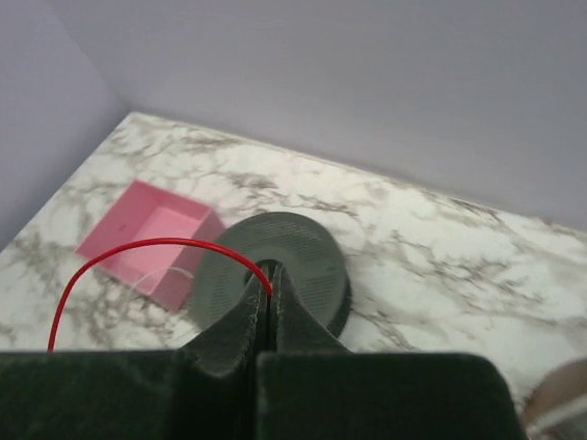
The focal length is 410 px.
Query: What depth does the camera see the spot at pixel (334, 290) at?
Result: Roughly 47.5 centimetres
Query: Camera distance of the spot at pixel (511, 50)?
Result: Roughly 38.5 centimetres
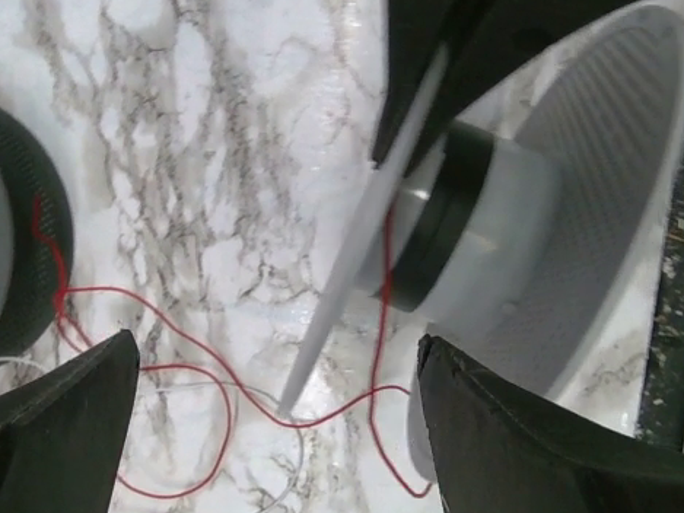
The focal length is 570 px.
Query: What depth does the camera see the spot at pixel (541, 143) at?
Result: Roughly 24.1 centimetres
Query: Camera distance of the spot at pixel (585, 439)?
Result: Roughly 8.3 centimetres
